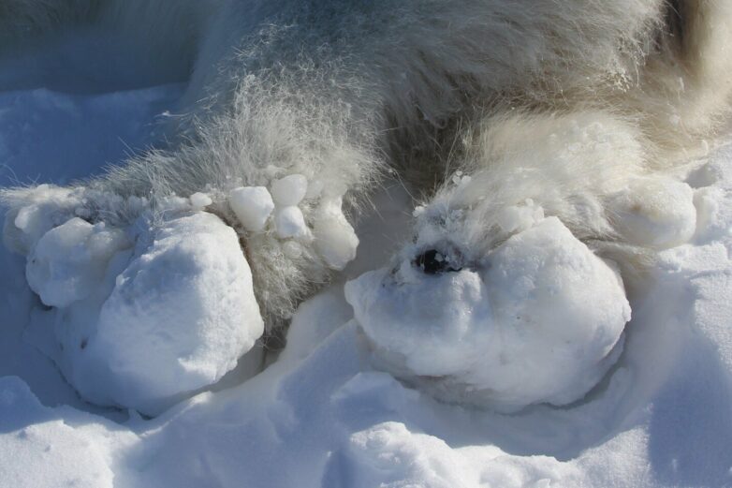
Q1. How long is the ice clump located at (x=500, y=321) (centimetres)? Round it. Just the number.
A1. 10

